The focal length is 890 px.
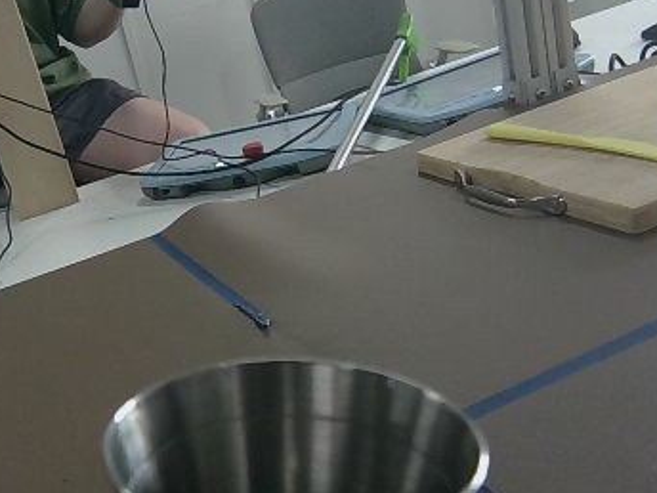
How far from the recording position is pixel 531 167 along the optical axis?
0.649 m

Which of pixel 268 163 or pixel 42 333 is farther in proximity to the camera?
pixel 268 163

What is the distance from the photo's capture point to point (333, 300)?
549 mm

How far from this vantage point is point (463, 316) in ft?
1.633

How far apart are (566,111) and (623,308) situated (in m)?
0.315

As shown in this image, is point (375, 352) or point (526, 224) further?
point (526, 224)

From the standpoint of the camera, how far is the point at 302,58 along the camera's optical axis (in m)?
2.452

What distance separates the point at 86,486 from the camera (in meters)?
0.409

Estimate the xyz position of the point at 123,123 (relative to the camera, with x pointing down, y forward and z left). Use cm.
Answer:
(-21.6, 152.8, 35.8)

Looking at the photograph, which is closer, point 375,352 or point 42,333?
point 375,352

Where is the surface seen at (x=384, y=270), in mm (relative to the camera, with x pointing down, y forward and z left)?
(15, 577, -35)

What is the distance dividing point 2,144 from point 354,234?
2.522ft

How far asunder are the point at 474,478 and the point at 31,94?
1173 mm

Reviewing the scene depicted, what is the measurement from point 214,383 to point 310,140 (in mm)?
1025

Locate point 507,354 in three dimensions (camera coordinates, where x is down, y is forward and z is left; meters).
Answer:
(0.053, 0.450, -0.087)

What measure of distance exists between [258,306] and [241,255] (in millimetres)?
101

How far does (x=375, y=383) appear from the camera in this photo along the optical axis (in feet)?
0.675

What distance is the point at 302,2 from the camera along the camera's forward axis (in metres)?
2.447

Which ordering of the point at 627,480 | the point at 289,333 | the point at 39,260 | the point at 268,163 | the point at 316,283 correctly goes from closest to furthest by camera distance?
the point at 627,480 < the point at 289,333 < the point at 316,283 < the point at 39,260 < the point at 268,163

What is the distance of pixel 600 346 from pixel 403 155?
0.377 m

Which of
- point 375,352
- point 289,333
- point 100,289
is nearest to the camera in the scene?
point 375,352

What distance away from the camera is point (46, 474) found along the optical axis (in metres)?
0.424

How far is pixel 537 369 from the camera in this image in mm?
432
